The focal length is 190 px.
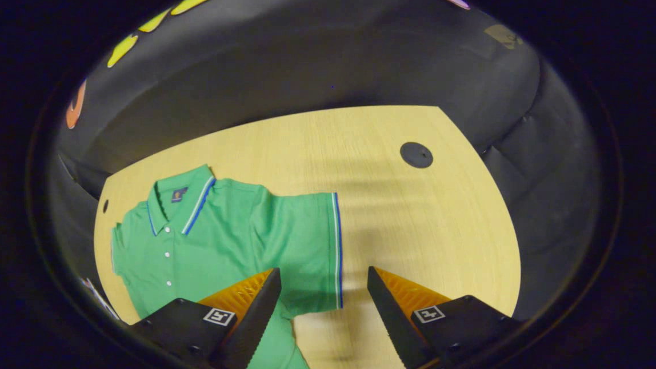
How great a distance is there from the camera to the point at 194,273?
16.3 cm

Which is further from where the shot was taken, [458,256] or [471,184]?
[471,184]

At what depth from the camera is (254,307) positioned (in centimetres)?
7.4

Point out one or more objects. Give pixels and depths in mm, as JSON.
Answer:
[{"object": "wooden table", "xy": [409, 220], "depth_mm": 204}, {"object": "green polo shirt", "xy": [221, 238], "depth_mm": 195}]

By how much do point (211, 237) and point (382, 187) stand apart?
9.32 inches

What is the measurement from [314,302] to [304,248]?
0.237 ft

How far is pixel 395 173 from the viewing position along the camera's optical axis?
0.794ft

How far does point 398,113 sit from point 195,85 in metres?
0.39

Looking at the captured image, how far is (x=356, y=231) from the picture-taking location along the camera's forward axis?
202 mm

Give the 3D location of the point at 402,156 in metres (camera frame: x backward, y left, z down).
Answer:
(-0.258, -0.112, -0.049)

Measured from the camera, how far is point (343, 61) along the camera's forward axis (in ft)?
0.77

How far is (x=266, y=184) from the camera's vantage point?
0.809 feet

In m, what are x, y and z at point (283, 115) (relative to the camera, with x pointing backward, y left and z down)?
(-0.334, 0.086, -0.158)

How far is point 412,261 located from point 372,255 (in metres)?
0.05

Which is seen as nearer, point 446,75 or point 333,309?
point 333,309

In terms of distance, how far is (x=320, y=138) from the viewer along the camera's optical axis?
290 mm

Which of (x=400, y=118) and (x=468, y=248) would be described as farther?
(x=400, y=118)

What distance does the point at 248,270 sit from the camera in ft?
0.59
